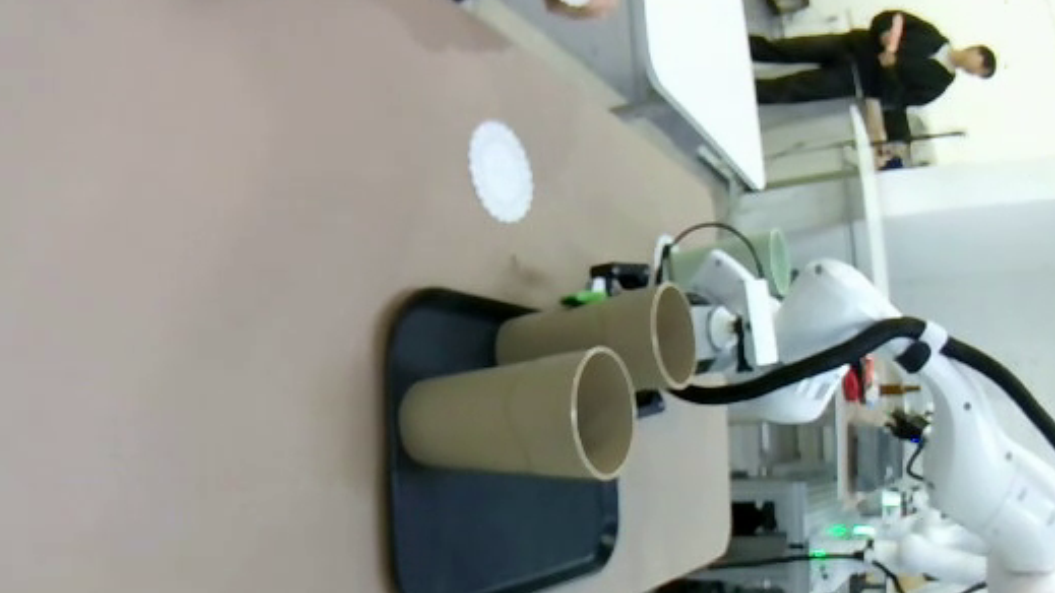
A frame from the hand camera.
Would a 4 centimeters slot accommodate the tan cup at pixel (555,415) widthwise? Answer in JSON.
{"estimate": false}
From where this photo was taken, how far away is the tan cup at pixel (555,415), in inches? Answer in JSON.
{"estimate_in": 17.8}
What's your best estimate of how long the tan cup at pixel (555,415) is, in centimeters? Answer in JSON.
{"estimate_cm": 17.1}
